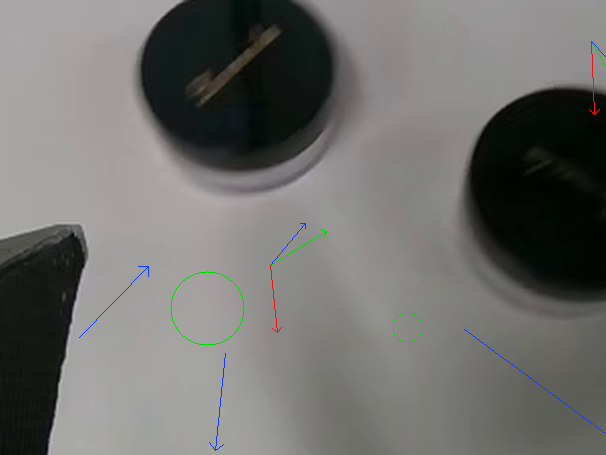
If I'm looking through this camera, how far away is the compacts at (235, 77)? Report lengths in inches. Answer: 7.8
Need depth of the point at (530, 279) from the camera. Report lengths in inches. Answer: 6.9
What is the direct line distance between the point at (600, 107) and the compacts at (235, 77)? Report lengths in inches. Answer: 3.5
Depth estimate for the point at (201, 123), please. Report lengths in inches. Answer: 7.7
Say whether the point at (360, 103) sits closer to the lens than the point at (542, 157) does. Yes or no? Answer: No
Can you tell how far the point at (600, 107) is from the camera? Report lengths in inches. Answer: 7.2
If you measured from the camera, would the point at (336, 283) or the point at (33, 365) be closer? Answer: point at (33, 365)
